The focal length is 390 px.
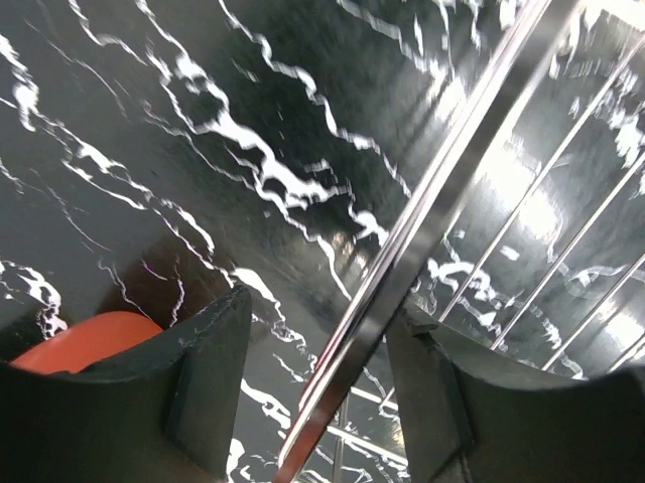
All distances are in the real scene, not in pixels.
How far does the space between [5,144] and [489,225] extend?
0.798ft

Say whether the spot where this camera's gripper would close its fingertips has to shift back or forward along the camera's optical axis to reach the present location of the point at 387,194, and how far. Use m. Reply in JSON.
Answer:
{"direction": "forward", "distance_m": 0.041}

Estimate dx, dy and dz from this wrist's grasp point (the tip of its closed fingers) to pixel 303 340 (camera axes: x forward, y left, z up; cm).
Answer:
(7.7, 1.0, -3.6)

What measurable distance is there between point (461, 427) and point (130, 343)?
18.0 cm

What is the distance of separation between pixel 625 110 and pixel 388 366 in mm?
172

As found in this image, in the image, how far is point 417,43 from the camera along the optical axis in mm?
165

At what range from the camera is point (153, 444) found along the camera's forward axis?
0.210 feet

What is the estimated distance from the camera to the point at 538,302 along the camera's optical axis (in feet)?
0.681

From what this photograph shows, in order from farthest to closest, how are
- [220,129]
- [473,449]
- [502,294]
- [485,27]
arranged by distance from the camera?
1. [502,294]
2. [220,129]
3. [485,27]
4. [473,449]

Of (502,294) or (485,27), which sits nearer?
(485,27)

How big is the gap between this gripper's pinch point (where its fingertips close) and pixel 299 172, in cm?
6.8

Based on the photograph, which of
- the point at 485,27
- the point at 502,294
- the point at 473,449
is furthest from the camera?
the point at 502,294

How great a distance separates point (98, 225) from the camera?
0.678 ft

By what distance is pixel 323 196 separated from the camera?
19.3cm

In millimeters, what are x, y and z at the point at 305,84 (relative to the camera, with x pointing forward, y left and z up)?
(174, 8, 72)

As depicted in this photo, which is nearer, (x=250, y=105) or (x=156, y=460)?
(x=156, y=460)

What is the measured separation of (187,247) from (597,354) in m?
0.233

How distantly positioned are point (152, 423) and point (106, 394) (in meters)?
0.017

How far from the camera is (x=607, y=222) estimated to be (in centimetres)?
18.9

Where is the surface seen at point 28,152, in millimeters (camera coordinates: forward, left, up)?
(194, 147, 46)

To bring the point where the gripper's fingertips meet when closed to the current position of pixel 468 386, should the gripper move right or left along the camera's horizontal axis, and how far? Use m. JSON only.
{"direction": "right", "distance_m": 0.026}

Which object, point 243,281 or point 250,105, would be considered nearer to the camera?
point 250,105

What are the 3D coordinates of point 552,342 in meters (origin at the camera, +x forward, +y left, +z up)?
(0.216, -0.127, -0.054)

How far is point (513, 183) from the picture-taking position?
0.605 ft

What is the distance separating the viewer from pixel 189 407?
0.080 meters

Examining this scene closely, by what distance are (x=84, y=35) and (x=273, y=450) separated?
0.257 m

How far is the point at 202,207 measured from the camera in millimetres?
199
